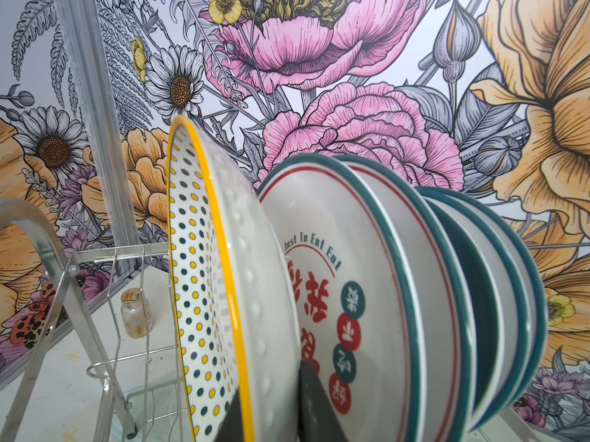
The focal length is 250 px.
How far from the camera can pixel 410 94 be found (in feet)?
1.14

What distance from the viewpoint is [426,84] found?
0.34 meters

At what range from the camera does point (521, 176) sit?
0.36 m

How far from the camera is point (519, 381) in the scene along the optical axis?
5.38 inches

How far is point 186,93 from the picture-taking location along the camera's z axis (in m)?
0.42

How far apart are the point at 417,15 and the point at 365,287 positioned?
13.61 inches

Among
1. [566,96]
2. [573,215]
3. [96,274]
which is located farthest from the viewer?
[96,274]

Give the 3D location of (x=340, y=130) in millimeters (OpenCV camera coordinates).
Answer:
(68, -128, 389)

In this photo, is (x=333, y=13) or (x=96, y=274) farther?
(x=96, y=274)

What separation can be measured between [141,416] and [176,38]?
0.57m

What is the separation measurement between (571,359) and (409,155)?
0.45 metres

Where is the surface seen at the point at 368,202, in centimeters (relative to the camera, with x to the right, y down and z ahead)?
(3.1, -0.7, 10.8)

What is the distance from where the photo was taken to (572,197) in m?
0.35

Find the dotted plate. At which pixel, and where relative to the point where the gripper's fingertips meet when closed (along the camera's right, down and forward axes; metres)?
(207, 268), offset (-0.058, -0.022, 0.081)

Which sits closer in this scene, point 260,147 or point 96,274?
point 260,147

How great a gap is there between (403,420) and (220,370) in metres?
0.11

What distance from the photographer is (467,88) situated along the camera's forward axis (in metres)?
0.33

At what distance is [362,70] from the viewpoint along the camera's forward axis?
35.0 cm
